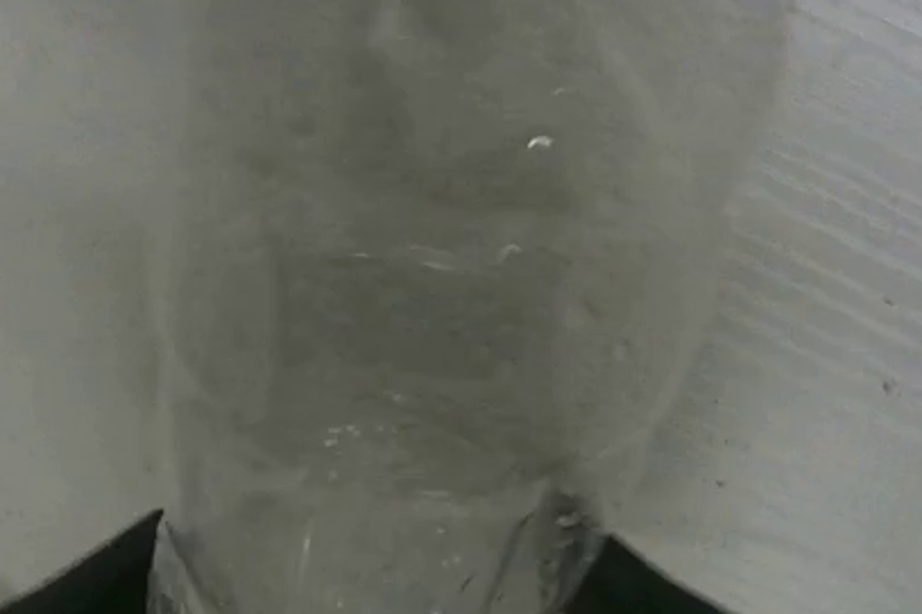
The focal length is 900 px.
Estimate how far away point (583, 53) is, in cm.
11.5
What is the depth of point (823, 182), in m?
0.122
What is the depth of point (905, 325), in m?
0.128
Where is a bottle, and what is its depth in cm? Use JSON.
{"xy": [474, 84], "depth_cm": 11.9}
